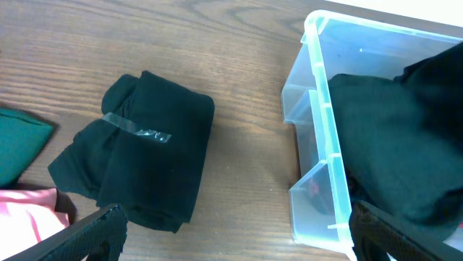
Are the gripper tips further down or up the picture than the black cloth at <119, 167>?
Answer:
down
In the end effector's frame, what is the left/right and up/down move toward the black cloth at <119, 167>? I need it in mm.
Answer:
left: 117; down: 68
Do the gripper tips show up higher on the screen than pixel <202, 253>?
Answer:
yes
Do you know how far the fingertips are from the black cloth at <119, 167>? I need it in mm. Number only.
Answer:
186
